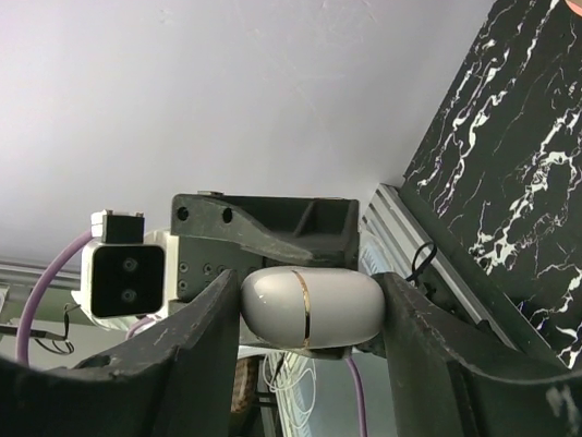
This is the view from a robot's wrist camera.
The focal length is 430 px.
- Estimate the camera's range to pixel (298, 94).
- approx. 64.8 centimetres
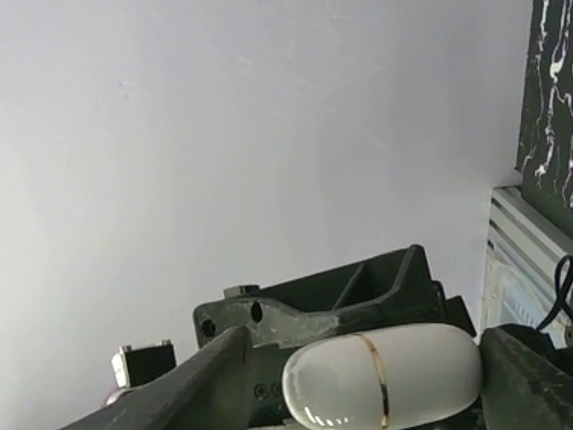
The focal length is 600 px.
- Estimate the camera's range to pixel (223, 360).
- approx. 11.7 centimetres
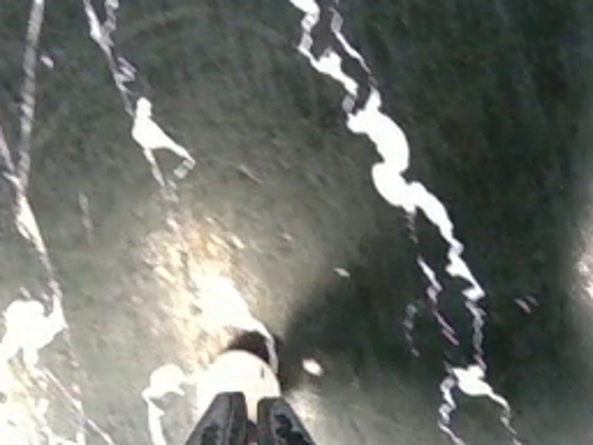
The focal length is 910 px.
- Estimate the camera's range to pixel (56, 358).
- approx. 17.5 centimetres
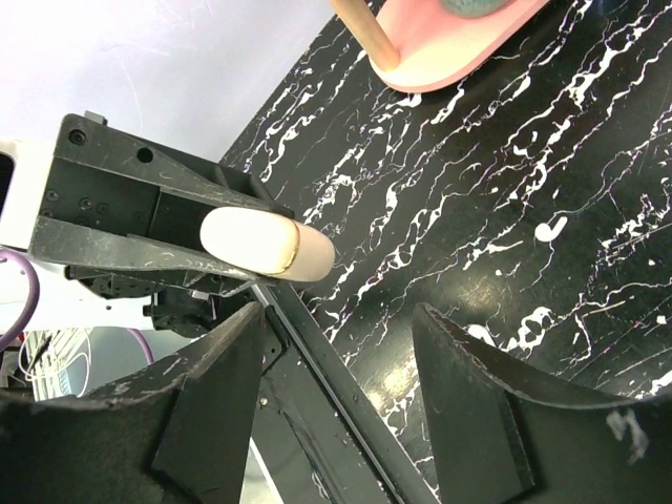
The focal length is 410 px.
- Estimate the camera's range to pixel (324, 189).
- approx. 56.6 centimetres
